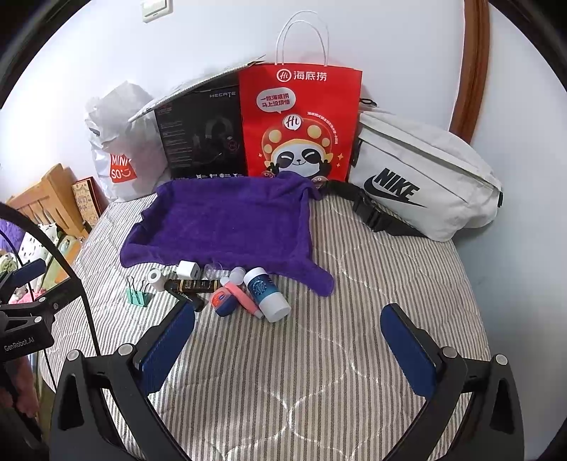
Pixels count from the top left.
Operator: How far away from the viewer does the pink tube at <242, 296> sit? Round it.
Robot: around 30 cm
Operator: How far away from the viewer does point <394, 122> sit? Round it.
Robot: around 34 cm
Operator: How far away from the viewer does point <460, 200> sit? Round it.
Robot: around 30 cm
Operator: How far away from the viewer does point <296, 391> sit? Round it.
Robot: around 22 cm
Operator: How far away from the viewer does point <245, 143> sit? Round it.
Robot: around 43 cm
